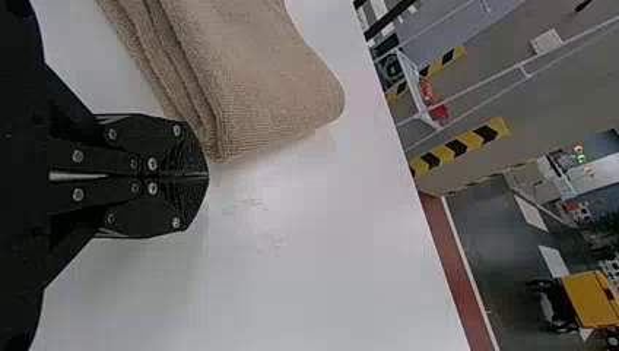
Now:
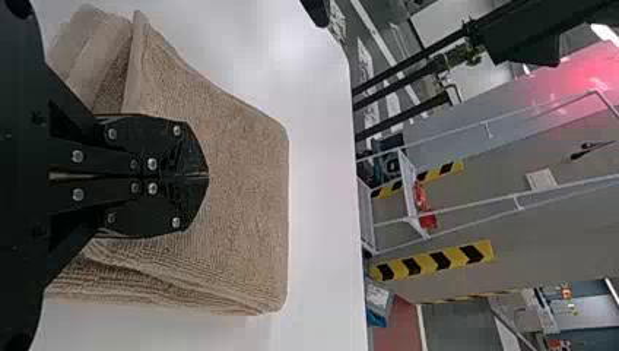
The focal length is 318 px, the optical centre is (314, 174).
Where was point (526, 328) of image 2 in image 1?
[545, 199]
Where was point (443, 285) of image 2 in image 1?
[462, 171]
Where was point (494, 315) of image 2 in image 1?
[513, 193]
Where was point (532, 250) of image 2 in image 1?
[544, 115]
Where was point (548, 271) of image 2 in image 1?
[561, 132]
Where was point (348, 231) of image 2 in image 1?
[378, 105]
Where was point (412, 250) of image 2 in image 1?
[428, 145]
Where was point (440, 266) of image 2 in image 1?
[457, 153]
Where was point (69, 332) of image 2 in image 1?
[222, 168]
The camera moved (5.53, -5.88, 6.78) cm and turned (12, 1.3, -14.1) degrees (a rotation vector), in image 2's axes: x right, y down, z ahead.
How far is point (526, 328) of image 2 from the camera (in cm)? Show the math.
Same point in image 1: (545, 199)
Lens distortion: small
Corrected for the turn = (545, 199) rotated by (-12, -1.3, 14.1) degrees = (525, 325)
Shift in y = 325 − 328 = -3 px, too small to triangulate
Estimated depth ≈ 681.3 cm
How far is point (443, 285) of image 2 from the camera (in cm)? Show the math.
Same point in image 1: (462, 171)
Lens distortion: small
Corrected for the turn = (462, 171) rotated by (-12, -1.3, 14.1) degrees = (446, 274)
Shift in y = 274 − 285 = -11 px
Pixels from centre = 274 − 174 = 100 px
Depth = (focal length × move down − pixels from centre × move ahead) ÷ shift = (318 × (-5.88) − 100 × 6.78) ÷ (-11) = (-1869.84 − 678) ÷ (-11) = -2547.84 ÷ (-11) = 231.6 cm
